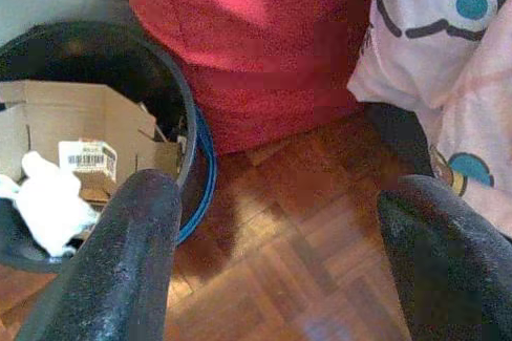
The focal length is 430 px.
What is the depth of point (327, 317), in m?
0.669
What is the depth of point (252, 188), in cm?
73.7
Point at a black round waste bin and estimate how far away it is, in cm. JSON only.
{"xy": [77, 51], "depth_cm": 54.3}
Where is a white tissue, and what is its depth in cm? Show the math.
Location: (54, 212)
Edges: (24, 219), (74, 176)
Span in the image = √((74 − 24)² + (219 − 176)²) = 66 px
Actual span ≈ 8.1 cm
Distance from the camera = focal length × actual span ÷ span in the image = 430 × 8.1 ÷ 66 = 52.8 cm
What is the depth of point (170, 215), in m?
0.090
